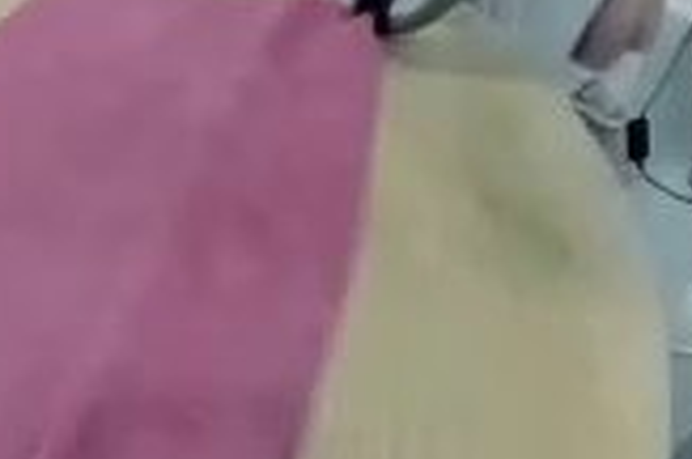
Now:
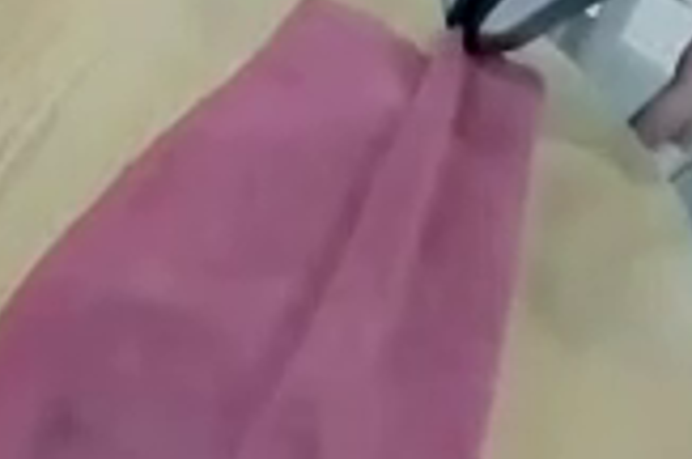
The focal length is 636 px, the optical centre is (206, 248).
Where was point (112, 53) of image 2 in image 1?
out of view
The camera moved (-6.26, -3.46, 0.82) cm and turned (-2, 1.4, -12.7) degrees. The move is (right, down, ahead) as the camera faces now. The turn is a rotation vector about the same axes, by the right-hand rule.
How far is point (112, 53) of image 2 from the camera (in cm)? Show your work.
In image 1: out of view, so can't triangulate
Depth by eye ≈ 22.1 cm
